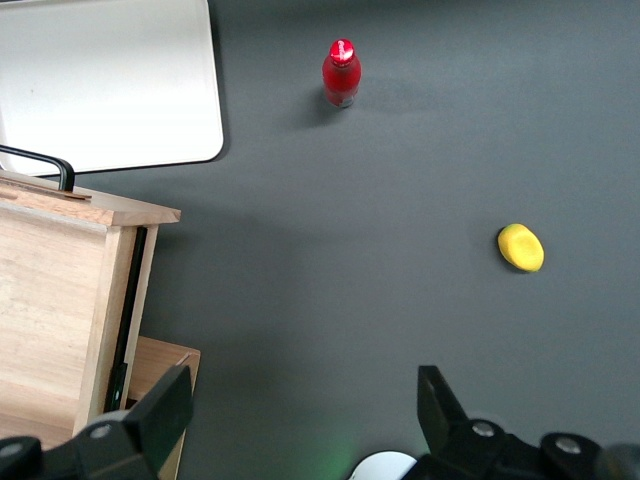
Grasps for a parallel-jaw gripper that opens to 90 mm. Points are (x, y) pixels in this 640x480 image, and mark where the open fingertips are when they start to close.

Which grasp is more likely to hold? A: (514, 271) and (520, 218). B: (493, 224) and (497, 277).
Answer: A

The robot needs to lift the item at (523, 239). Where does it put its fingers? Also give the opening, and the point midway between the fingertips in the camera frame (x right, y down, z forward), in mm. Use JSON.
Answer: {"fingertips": [[514, 219], [520, 272]], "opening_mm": 89, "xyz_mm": [317, 9, 630]}

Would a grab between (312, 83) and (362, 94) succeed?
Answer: No

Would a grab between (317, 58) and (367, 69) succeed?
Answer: Yes

